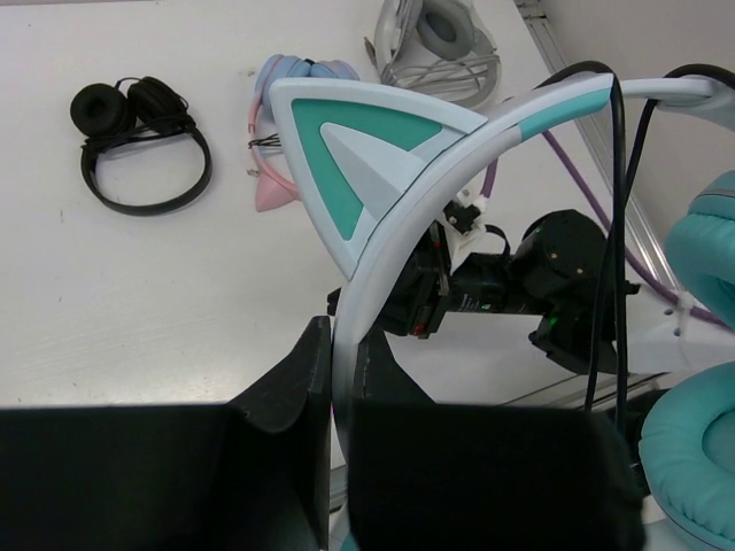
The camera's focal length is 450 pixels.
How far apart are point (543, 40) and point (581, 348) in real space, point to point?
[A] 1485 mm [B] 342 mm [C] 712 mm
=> [C]
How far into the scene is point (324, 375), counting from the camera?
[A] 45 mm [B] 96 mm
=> [B]
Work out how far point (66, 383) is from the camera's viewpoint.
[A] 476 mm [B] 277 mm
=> [A]
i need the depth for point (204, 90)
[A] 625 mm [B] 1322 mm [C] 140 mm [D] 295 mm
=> [A]
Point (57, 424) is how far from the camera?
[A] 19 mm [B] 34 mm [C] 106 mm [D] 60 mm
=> [B]
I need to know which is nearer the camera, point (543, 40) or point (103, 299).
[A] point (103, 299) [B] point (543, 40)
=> [A]
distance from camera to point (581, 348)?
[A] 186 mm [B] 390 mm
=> [B]
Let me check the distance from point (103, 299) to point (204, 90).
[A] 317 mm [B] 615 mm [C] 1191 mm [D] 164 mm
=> [A]
